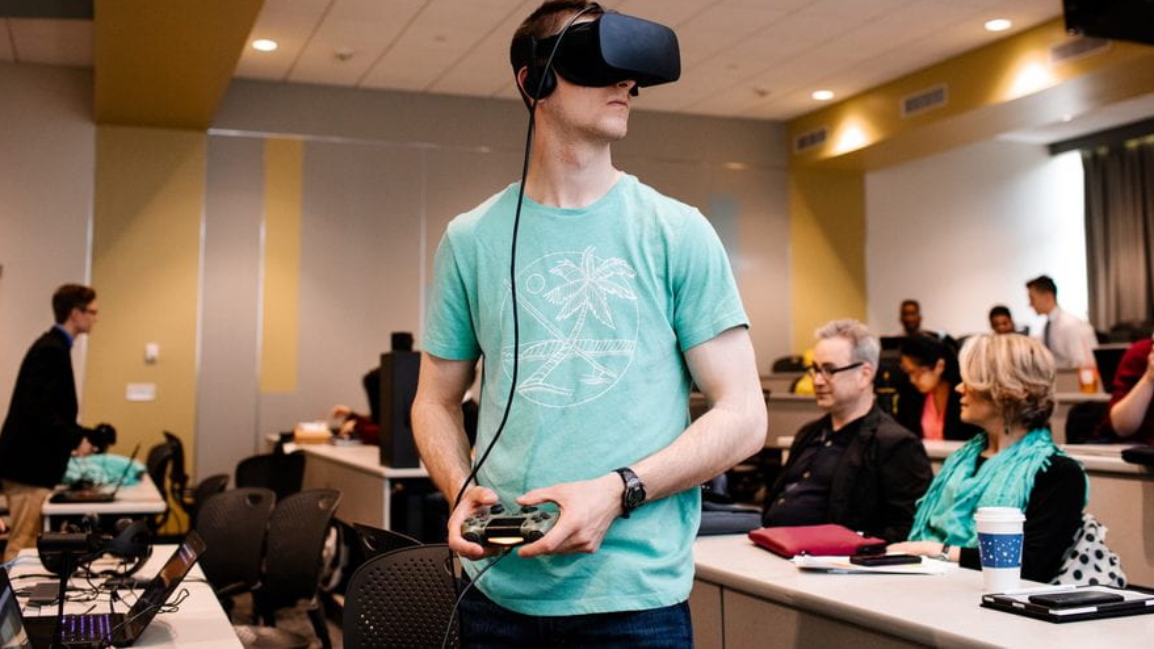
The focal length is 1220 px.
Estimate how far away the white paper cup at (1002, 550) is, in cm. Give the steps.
Opposite edges: (999, 506), (999, 593)
Real size ≈ 16.2 cm
Apparent size = 593 - 506 = 87 px
Distance from the camera = focal length · real size / apparent size = 1220 · 16.2 / 87 = 227.2 cm
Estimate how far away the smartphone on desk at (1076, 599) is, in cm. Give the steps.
Opposite edges: (1030, 603), (1121, 595)
Real size ≈ 15.7 cm
Apparent size = √((1121 - 1030)² + (603 - 595)²) = 91 px
Distance from the camera = focal length · real size / apparent size = 1220 · 15.7 / 91 = 210.5 cm
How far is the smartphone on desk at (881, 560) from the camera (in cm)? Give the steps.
Opposite edges: (849, 561), (920, 556)
Real size ≈ 15.8 cm
Apparent size = √((920 - 849)² + (561 - 556)²) = 71 px
Distance from the camera = focal length · real size / apparent size = 1220 · 15.8 / 71 = 271.5 cm
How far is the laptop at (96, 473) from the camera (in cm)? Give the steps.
Opposite edges: (63, 477), (147, 473)
Real size ≈ 36.6 cm
Apparent size = √((147 - 63)² + (477 - 473)²) = 84 px
Distance from the camera = focal length · real size / apparent size = 1220 · 36.6 / 84 = 531.6 cm
